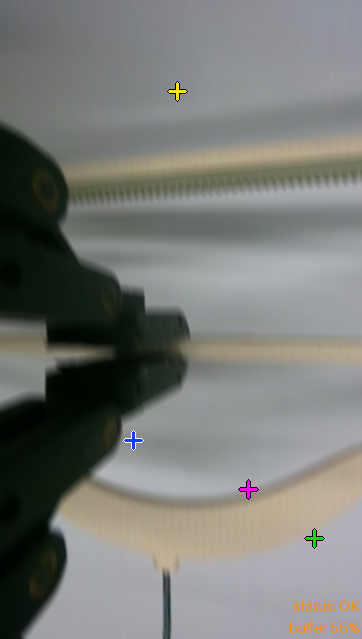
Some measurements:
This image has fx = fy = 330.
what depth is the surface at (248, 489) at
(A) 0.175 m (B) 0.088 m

(A)

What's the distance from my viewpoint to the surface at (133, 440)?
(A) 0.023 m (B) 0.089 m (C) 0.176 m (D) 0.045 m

(C)

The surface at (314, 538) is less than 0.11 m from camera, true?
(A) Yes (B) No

(B)

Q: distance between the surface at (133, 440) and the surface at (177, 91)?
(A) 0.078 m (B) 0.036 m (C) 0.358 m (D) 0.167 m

(D)

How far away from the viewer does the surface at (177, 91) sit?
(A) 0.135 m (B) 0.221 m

(A)

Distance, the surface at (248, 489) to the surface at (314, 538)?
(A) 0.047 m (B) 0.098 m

(A)

